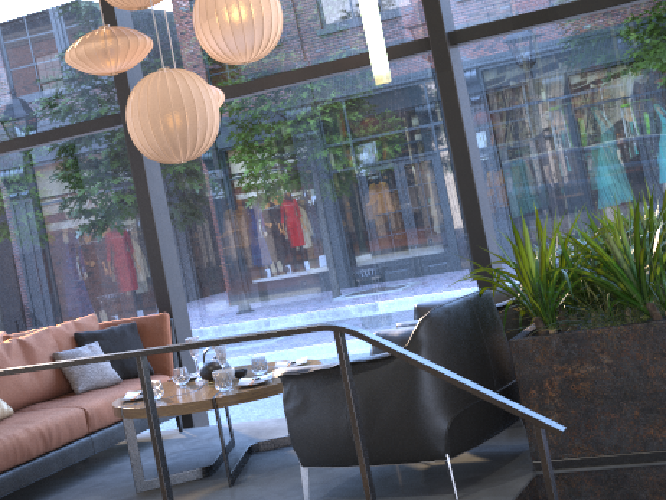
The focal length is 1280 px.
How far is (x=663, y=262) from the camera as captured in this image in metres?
5.19

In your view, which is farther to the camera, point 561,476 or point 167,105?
point 167,105

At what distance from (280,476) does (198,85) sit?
1923 millimetres

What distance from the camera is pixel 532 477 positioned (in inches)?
207

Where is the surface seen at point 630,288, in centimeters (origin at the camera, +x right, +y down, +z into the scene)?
(116, 15, 515)

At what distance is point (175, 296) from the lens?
8.05m

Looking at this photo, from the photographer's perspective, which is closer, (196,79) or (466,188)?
(196,79)

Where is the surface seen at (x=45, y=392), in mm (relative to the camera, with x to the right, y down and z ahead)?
(-1665, 828, 7342)

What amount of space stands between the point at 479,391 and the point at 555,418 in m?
1.42

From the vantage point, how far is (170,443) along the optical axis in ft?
24.9

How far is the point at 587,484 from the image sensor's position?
17.2 feet

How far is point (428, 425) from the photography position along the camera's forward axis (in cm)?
510

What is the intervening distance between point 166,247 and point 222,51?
6.36ft

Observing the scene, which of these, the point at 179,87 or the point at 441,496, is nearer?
the point at 441,496

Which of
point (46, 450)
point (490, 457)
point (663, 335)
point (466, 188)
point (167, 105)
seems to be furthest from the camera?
point (466, 188)

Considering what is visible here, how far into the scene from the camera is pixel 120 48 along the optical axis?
6403mm

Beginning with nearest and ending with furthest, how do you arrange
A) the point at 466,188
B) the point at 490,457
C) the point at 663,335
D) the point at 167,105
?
the point at 663,335
the point at 490,457
the point at 167,105
the point at 466,188

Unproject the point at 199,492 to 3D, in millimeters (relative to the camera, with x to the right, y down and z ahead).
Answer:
(-633, 1142, 6068)

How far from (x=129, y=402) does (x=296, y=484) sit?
1065 mm

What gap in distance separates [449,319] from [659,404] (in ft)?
2.83

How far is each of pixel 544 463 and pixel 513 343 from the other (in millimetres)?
1428

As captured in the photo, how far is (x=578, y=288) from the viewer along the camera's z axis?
18.7 feet

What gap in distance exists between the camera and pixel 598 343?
5.17 m
